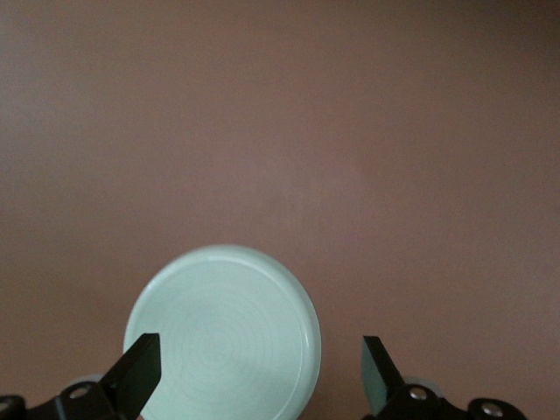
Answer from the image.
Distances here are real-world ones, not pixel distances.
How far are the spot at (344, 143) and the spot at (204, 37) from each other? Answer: 7.9 inches
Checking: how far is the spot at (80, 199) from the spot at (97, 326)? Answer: 5.2 inches
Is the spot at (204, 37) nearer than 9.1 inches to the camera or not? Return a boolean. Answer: false
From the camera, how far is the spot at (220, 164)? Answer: 13.7 inches
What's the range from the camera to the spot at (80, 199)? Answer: 14.0 inches
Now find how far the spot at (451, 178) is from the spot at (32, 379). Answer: 17.5 inches
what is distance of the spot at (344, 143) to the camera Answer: 13.3 inches
